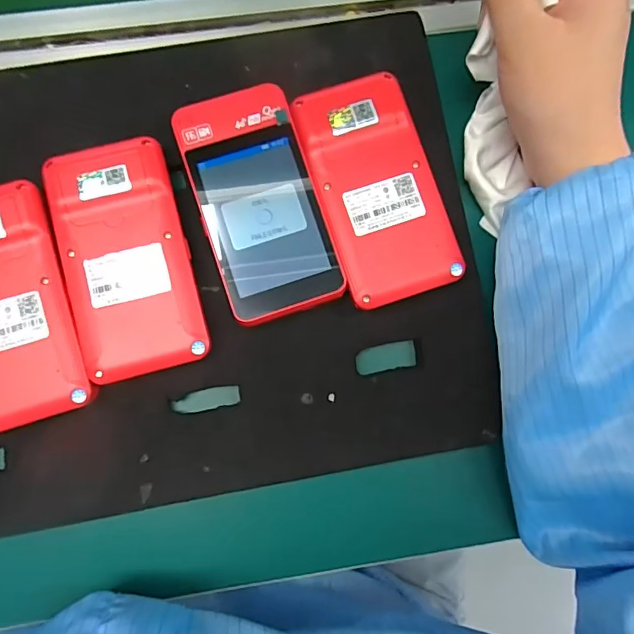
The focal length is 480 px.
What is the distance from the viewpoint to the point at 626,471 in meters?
0.22

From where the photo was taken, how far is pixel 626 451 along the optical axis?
0.722ft

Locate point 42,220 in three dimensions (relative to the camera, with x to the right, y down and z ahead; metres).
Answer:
(-0.139, -0.049, 0.245)

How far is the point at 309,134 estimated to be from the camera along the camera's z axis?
253 millimetres

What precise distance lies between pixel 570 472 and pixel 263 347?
161 millimetres

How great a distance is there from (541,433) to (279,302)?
142mm

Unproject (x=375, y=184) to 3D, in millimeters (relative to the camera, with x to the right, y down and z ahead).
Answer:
(31, -69, 252)

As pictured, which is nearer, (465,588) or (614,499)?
(614,499)

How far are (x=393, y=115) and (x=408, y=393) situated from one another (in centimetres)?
14.8

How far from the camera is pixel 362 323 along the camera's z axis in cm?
26.0

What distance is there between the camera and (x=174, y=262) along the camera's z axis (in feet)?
0.81

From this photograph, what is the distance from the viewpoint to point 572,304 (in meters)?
0.21

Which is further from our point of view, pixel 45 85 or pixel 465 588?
pixel 465 588

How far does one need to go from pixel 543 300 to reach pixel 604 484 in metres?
0.09

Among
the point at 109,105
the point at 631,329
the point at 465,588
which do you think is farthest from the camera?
the point at 465,588

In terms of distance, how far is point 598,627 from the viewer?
0.20m

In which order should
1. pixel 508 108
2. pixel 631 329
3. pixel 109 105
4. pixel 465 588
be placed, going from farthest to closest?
pixel 465 588, pixel 109 105, pixel 508 108, pixel 631 329

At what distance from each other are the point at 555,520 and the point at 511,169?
19.2 centimetres

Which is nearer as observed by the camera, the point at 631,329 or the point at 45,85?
the point at 631,329

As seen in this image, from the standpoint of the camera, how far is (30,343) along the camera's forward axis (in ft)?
0.78

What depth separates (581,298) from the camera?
20.9 centimetres

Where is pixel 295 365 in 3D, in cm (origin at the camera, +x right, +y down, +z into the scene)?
(-1.1, 2.6, 25.7)

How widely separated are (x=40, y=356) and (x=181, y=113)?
0.14 meters
